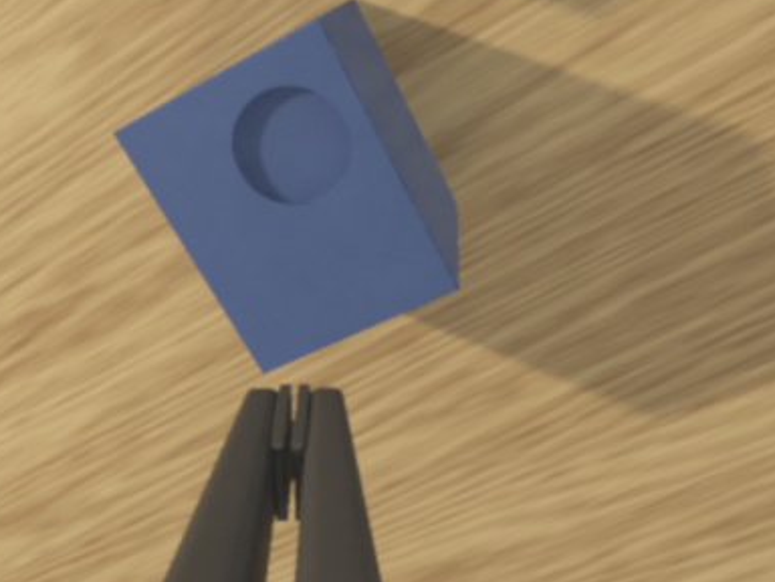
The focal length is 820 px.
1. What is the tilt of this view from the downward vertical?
24°
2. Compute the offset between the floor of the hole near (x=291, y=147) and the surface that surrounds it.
0.3 centimeters
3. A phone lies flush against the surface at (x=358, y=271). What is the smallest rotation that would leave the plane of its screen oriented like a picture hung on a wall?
90°
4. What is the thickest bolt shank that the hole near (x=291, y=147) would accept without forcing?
2.6 centimeters
